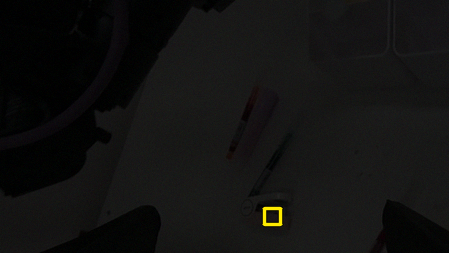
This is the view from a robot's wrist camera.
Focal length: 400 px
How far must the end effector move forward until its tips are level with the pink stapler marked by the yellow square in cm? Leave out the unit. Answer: 16.0
